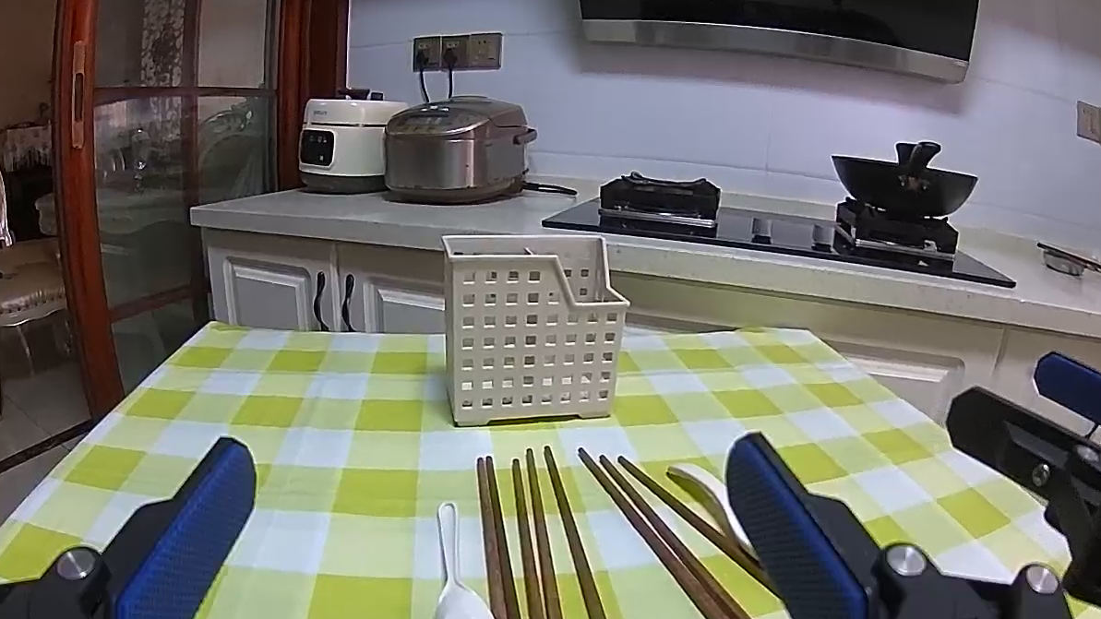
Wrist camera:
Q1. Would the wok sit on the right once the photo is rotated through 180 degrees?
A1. No.

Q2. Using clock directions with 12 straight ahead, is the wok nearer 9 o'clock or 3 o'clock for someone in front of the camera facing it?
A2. 9 o'clock.

